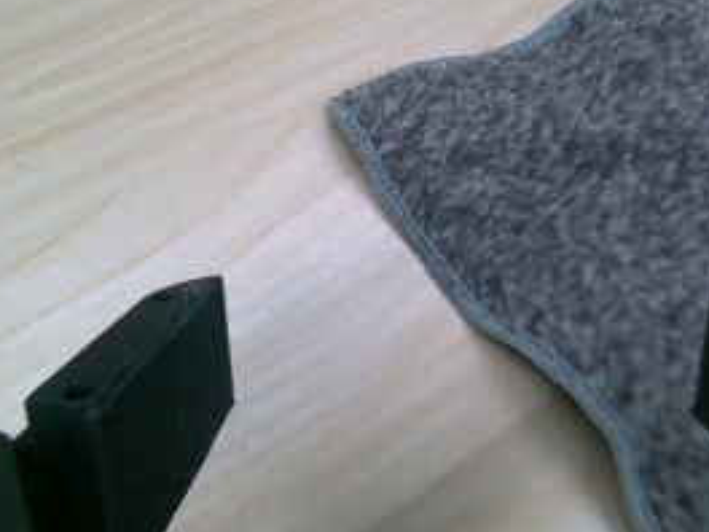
viewer distance to pixel (514, 283) ... 14.9 centimeters.
depth of pixel (89, 264) ... 15.5 centimeters.
mat position in the image ... (707, 184)
